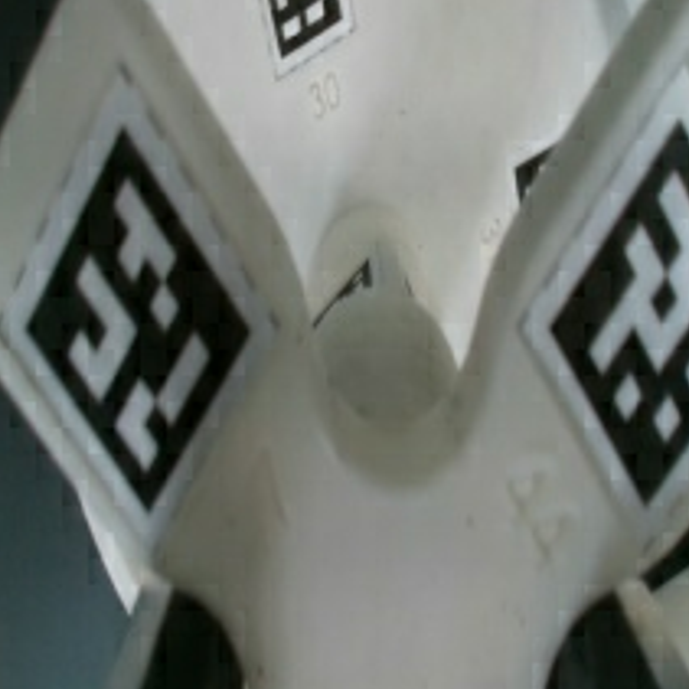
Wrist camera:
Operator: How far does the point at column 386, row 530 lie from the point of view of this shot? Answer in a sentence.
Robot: The point at column 386, row 530 sits 0.069m from the camera.
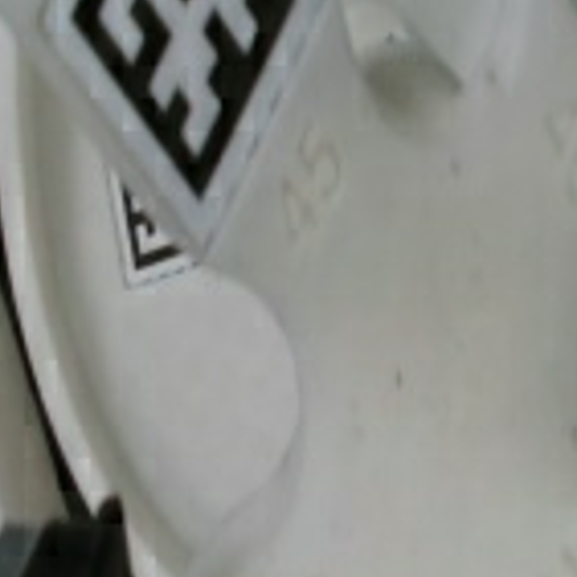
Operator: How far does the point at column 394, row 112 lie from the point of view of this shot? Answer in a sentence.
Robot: The point at column 394, row 112 sits 0.085m from the camera.
